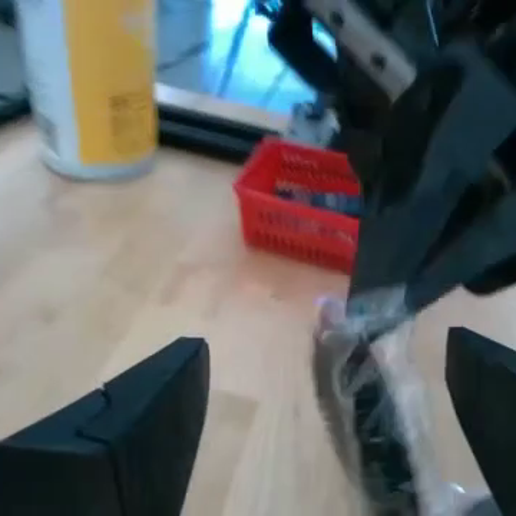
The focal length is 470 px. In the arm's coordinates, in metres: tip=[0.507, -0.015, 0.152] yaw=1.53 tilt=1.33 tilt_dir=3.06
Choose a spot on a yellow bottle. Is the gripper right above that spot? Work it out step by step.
Yellow bottle: pixel (92, 86)
Spot straight below the gripper: (325, 344)
Error right in the image ≈ -0.165 m
Error up in the image ≈ 0.319 m
Image right, in the arm's axes = (cos(yaw), sin(yaw)) = (cos(1.53), sin(1.53)) = (0.041, 0.999)
Image up, in the arm's axes = (-sin(yaw), cos(yaw)) = (-0.999, 0.041)
Move = error right · image right + error up · image up = -0.165 · (0.041, 0.999) + 0.319 · (-0.999, 0.041) = (-0.325, -0.152) m
New position = tip + move = (0.507, -0.015) + (-0.325, -0.152) = (0.182, -0.167) m
Distance to move = √((-0.325)² + (-0.152)²) = 0.359 m
Lined up (within 0.02 m)? 0.359 ≥ 0.02, so no
